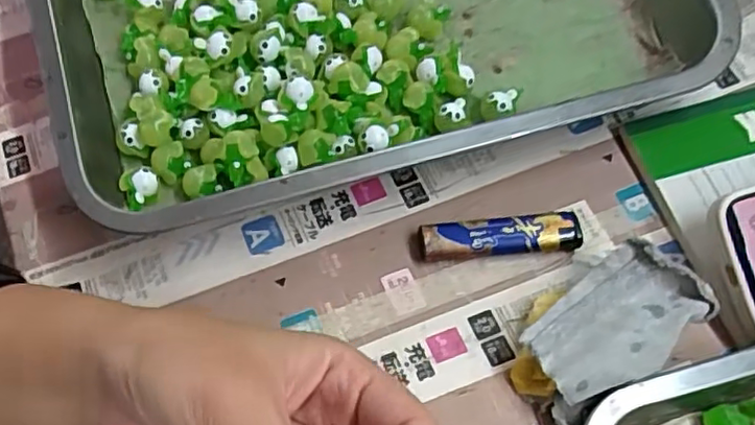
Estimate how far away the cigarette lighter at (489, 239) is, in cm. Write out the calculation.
Edge pixels: (415, 242), (583, 230)
Actual size: about 8.6 cm
Apparent size = sqrt((583 - 415)^2 + (242 - 230)^2) = 168 px
Focal length: about 650 px
Distance from the camera = focal length * actual size / apparent size = 650 * 8.6 / 168 = 33.3 cm
